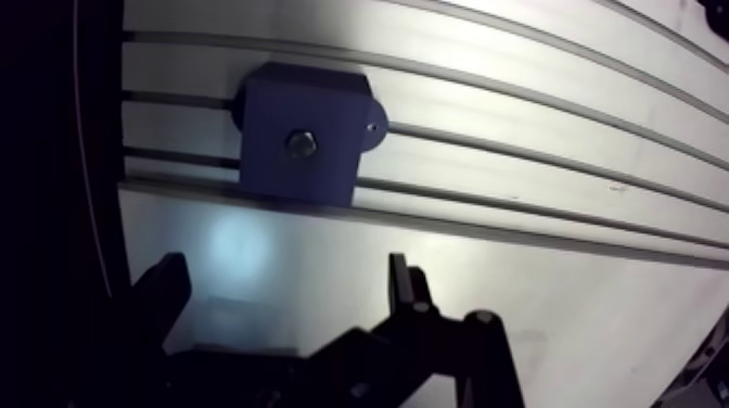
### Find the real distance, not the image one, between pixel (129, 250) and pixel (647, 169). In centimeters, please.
Roughly 50.9 cm

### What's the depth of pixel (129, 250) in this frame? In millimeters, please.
Roughly 349 mm

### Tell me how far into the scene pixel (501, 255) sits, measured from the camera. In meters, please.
Roughly 0.368 m

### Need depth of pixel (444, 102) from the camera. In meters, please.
Roughly 0.309 m

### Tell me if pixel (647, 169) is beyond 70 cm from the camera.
No

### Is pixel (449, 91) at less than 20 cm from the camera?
No

